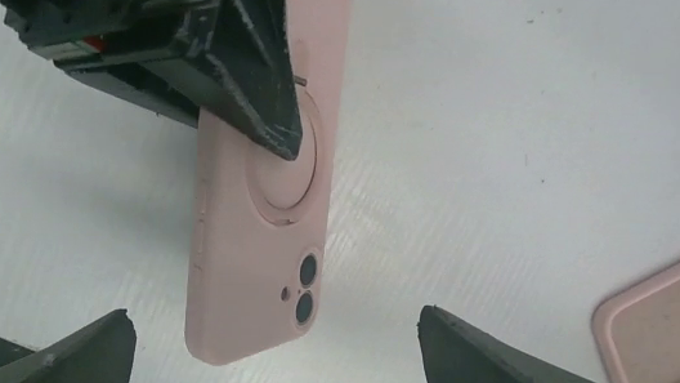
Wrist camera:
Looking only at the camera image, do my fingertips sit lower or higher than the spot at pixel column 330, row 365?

The fingertips are higher in the camera image.

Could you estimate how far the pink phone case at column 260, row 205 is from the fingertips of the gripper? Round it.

Estimated at 2 inches.

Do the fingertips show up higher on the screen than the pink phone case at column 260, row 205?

No.

